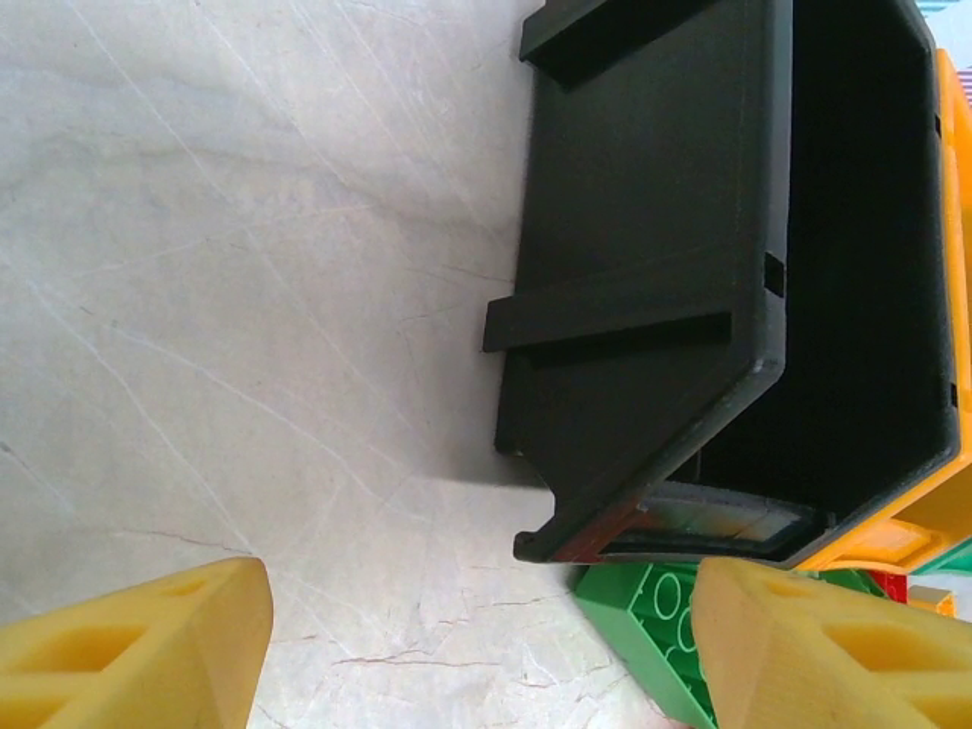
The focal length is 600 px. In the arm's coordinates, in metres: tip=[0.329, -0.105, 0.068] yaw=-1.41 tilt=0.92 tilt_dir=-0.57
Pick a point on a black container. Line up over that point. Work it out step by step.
Black container: at (723, 333)
Spot straight below the gripper: (329, 558)
Gap right in the picture: about 0.037 m
Gap up in the picture: about 0.043 m
Picture right, in the arm's axes = (cos(yaw), sin(yaw)) = (cos(-1.41), sin(-1.41)) = (0.160, -0.987)
Picture up, in the arm's axes = (-sin(yaw), cos(yaw)) = (0.987, 0.160)
Move = gap right * picture right + gap up * picture up = 0.037 * (0.160, -0.987) + 0.043 * (0.987, 0.160) = (0.048, -0.030) m
New position = tip + move = (0.329, -0.105) + (0.048, -0.030) = (0.377, -0.135) m
Distance to move = sqrt(0.048^2 + (-0.030)^2) = 0.057 m
Lined up to begin with (within 0.02 m)? 0.057 >= 0.02, so no
